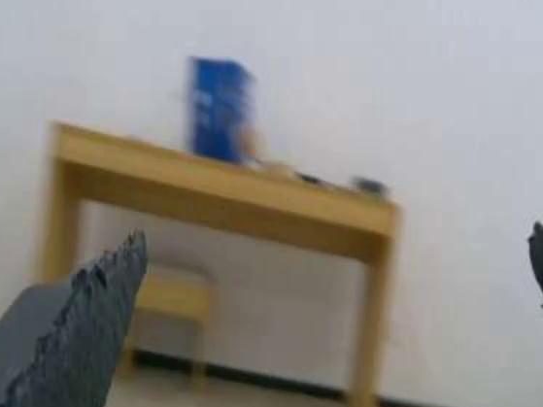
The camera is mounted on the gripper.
### Please tell me the depth of the point at (520, 39) as seen from the camera. I need it in m.
Along the camera's viewing axis, the point at (520, 39) is 2.38 m out.

### Give me the range from the camera to the point at (262, 6). I need it in m.
The camera sees the point at (262, 6) at a depth of 2.36 m.

### What is the distance between the camera and the point at (135, 10) (m)?
Seen from the camera, the point at (135, 10) lies at a depth of 2.35 m.

### For this image, determine the depth of the point at (59, 240). I need it in m.
The z-distance from the camera to the point at (59, 240) is 1.97 m.

### Which is the more faraway one, the point at (187, 406) or the point at (242, 8)?
Measured from the camera, the farther of the point at (187, 406) and the point at (242, 8) is the point at (242, 8).

### What's the z-distance of the point at (447, 233) from the camera (m)?
The point at (447, 233) has a depth from the camera of 2.36 m.

### What's the length of the vector from the point at (187, 406) to the point at (135, 10) (m)?
The distance separating the point at (187, 406) and the point at (135, 10) is roughly 1.41 m.

### What's the straight distance from the point at (242, 8) over to the point at (59, 240) (m)?
The vector from the point at (242, 8) to the point at (59, 240) has a length of 1.16 m.

